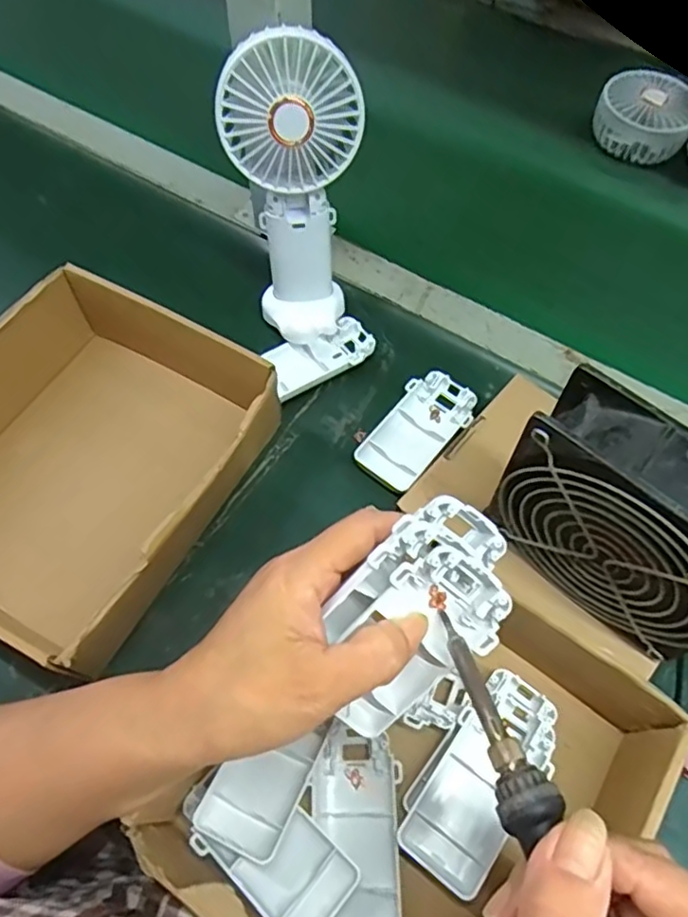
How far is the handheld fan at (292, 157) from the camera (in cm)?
41.8
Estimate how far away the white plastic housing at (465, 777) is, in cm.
33.8
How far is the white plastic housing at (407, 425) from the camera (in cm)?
44.6
